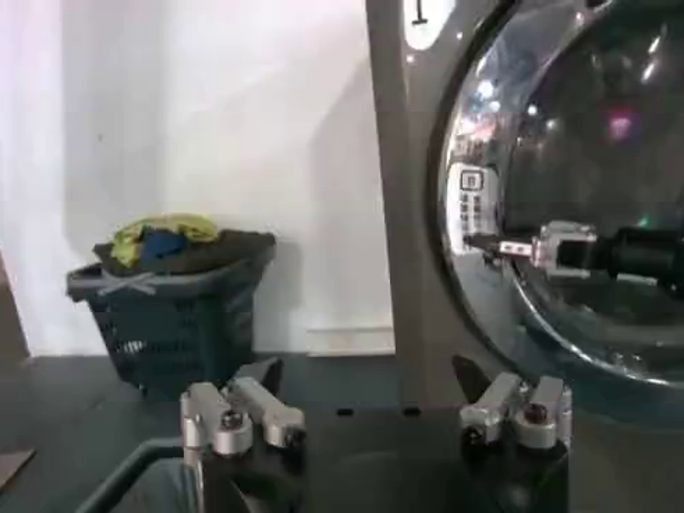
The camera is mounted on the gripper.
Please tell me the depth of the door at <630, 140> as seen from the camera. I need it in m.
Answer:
0.522 metres
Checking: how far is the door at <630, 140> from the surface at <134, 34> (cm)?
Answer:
125.6 centimetres
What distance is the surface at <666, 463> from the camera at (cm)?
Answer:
58.3 centimetres
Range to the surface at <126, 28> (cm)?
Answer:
126.3 centimetres
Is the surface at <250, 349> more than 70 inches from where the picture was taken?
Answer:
no
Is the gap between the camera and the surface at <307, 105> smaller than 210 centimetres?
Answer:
yes
